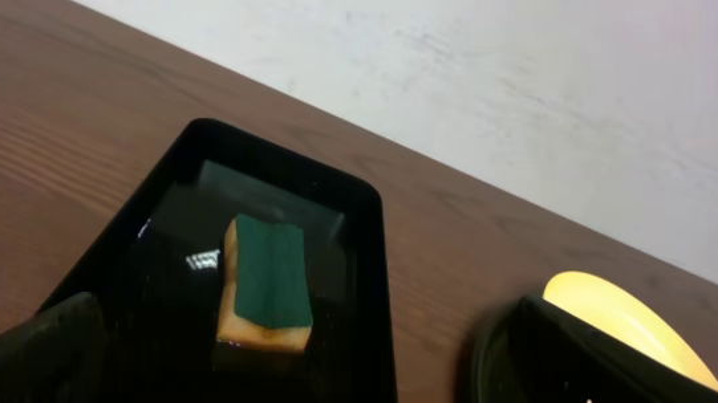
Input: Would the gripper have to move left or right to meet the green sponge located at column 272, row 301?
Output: left
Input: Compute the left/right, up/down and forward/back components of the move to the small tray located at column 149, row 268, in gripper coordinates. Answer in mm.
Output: left by 106, then down by 118, then forward by 159
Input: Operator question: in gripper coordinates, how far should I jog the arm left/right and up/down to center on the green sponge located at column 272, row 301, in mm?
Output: left by 21, then down by 120
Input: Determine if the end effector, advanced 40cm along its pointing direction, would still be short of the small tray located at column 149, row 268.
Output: Nope
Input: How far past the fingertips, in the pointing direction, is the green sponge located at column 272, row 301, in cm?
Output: 13.1
